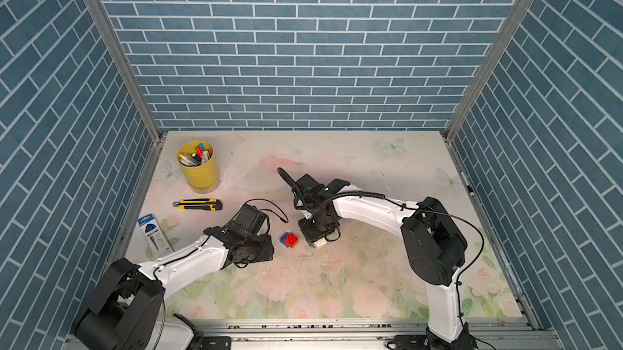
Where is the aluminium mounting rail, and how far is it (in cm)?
(278, 346), 76.8 cm
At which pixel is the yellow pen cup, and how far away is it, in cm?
(197, 159), 101.0 cm
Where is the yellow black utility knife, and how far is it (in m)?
(212, 204), 1.009 m
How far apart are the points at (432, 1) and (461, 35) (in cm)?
16.1
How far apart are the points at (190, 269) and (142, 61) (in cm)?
77.6
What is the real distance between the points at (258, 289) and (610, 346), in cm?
79.2
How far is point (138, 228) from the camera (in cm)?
96.3
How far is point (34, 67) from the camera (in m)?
0.677
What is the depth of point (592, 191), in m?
0.682
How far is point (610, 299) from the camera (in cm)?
64.5
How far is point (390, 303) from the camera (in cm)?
83.5
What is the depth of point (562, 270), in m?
0.761
